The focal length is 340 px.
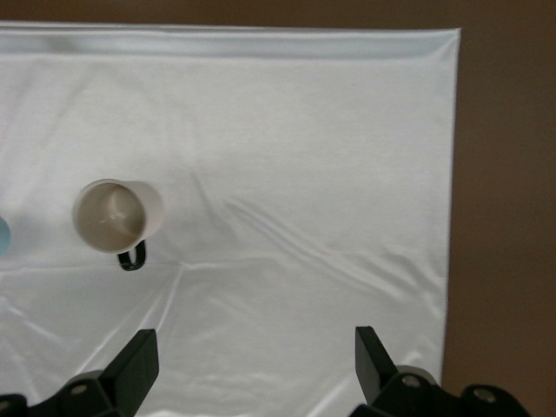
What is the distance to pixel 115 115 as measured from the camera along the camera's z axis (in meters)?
0.45

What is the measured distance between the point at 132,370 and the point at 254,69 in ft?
1.31

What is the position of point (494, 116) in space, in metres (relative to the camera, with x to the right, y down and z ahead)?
(0.295, -0.128, 0.458)

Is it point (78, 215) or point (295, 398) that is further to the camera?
point (295, 398)

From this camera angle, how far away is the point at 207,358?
490mm

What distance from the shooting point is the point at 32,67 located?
436mm

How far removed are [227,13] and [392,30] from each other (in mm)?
217

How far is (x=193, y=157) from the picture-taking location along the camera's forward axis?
453 mm

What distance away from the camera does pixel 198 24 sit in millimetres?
434

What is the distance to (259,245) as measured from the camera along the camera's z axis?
0.47m

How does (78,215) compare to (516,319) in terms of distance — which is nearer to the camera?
(78,215)

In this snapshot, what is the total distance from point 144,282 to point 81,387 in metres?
0.40

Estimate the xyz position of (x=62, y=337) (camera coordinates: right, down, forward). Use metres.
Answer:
(-0.318, 0.186, 0.485)

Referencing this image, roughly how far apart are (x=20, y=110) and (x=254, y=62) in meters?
0.32

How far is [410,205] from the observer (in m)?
0.47

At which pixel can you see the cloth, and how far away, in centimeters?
(304, 148), 45.7 centimeters

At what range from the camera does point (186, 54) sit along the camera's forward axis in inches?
17.26

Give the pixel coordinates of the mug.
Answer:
(117,216)
